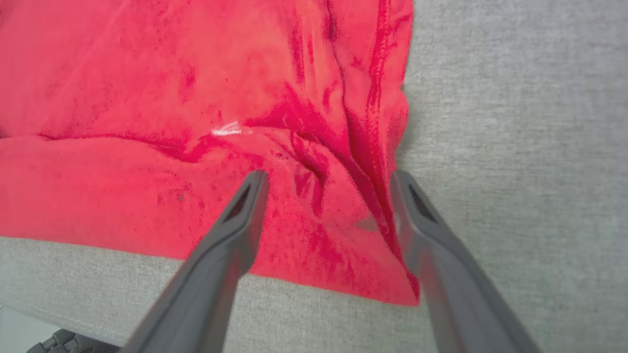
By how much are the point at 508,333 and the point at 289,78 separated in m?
0.129

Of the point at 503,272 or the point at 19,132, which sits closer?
the point at 503,272

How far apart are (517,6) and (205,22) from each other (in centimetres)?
15.9

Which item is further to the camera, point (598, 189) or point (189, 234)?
point (189, 234)

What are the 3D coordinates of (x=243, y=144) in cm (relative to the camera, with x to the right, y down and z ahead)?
(-3.4, -1.6, 15.4)

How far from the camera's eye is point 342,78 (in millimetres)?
142

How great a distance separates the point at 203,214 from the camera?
16.1cm

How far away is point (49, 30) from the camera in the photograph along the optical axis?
0.226m

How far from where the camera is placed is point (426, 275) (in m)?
0.077

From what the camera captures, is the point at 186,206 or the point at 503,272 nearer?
the point at 503,272

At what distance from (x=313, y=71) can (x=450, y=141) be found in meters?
0.071

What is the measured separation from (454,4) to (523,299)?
5.35 inches

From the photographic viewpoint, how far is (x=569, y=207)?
12.3 centimetres

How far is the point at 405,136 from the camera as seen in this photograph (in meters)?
0.143

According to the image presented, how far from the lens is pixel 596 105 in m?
0.123

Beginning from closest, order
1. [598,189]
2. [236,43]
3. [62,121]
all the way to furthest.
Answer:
1. [598,189]
2. [236,43]
3. [62,121]

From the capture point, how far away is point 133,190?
175mm

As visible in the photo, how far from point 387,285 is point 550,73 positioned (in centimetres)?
11.6

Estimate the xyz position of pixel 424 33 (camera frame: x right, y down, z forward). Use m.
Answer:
(0.053, -0.069, 0.145)

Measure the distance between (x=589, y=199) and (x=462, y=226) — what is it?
51mm

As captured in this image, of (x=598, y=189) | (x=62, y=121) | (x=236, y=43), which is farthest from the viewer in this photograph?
(x=62, y=121)

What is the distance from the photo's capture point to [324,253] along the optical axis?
148mm

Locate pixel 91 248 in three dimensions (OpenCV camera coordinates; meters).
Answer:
(-0.140, 0.045, 0.200)
